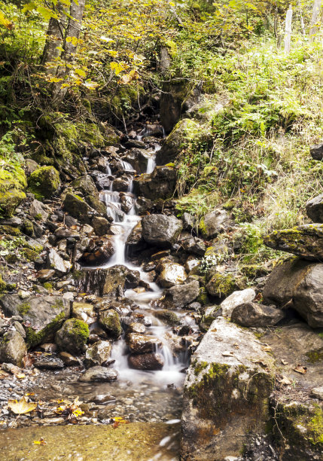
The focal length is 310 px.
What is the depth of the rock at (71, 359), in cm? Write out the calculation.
Edge pixels: (59, 353), (80, 365)
Physical size: about 36.3 cm
Apparent size = sqrt((80 - 59)^2 + (365 - 353)^2) = 24 px
Depth = focal length * physical size / apparent size = 310 * 36.3 / 24 = 468.9 cm
